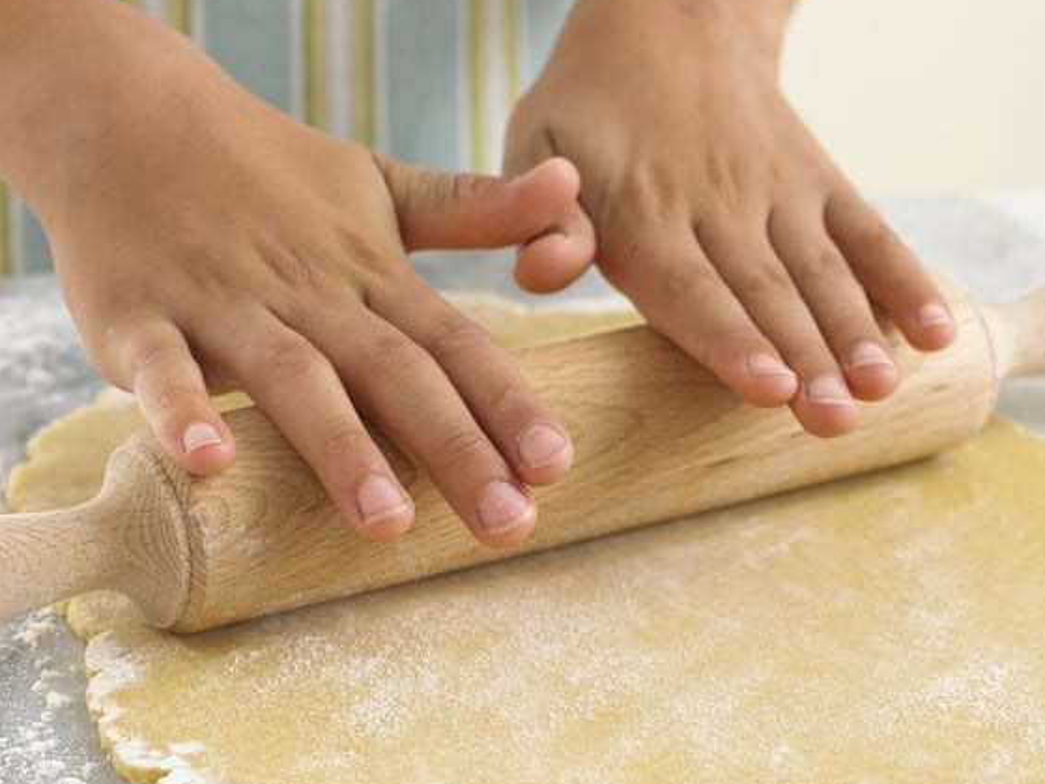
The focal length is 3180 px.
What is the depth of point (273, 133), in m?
0.890
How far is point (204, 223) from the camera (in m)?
0.858
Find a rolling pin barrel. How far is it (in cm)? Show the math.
Pixel: (608, 489)
Edges: (193, 551), (989, 377)
Apparent size = √((989 − 193)² + (551 − 377)²) = 815 px
Real size ≈ 22.0 cm
Depth = focal length × real size / apparent size = 3180 × 22.0 / 815 = 85.8 cm
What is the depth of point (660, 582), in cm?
83.9
